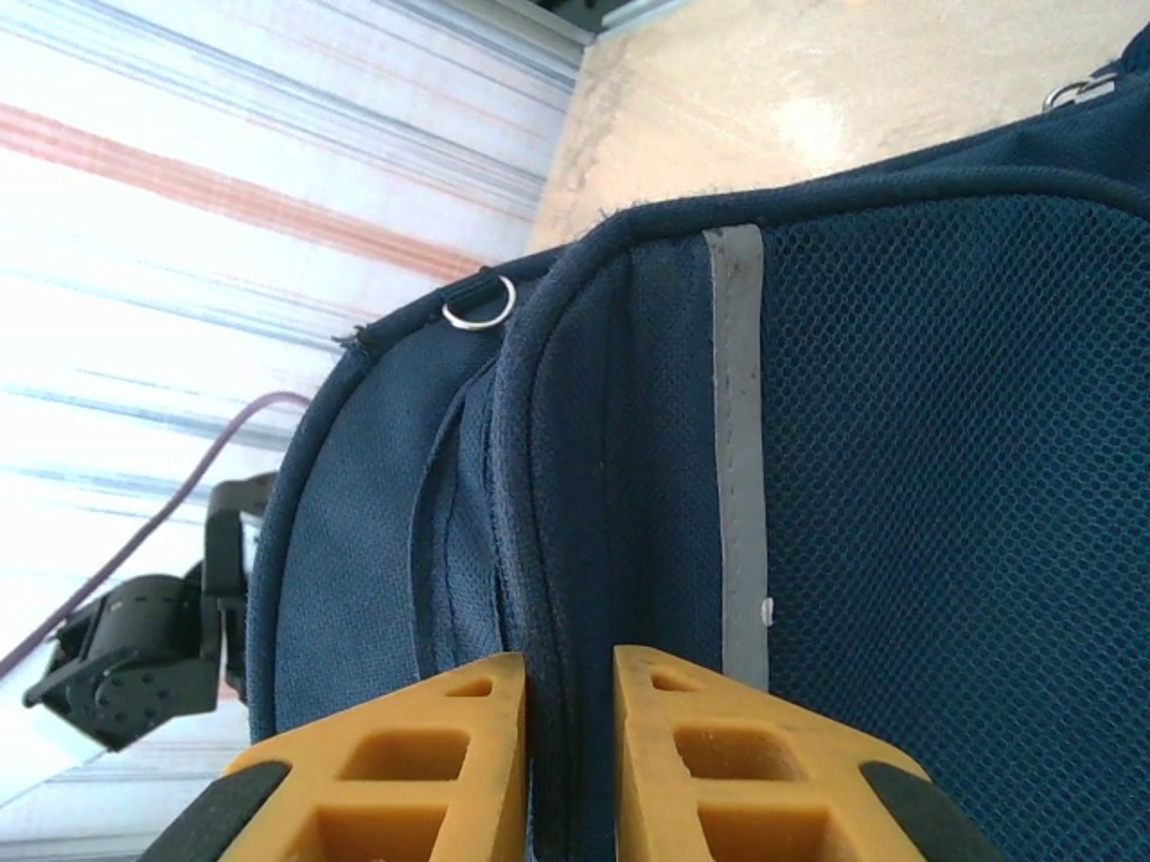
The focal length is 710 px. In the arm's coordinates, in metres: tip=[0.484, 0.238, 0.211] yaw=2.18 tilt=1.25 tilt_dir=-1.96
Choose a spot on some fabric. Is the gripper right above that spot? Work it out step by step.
Fabric: at (845, 449)
Spot straight below the gripper: (817, 699)
Offset right in the image ~ 0.019 m
Offset up in the image ~ 0.037 m
Image right, in the arm's axes = (cos(yaw), sin(yaw)) = (cos(2.18), sin(2.18)) = (-0.572, 0.820)
Image up, in the arm's axes = (-sin(yaw), cos(yaw)) = (-0.820, -0.572)
Move = offset right * image right + offset up * image up = 0.019 * (-0.572, 0.820) + 0.037 * (-0.820, -0.572) = (-0.041, -0.006) m
New position = tip + move = (0.484, 0.238) + (-0.041, -0.006) = (0.443, 0.232) m
Distance to move = sqrt((-0.041)**2 + (-0.006)**2) = 0.041 m
Lined up (within 0.02 m)? 0.041 >= 0.02, so no
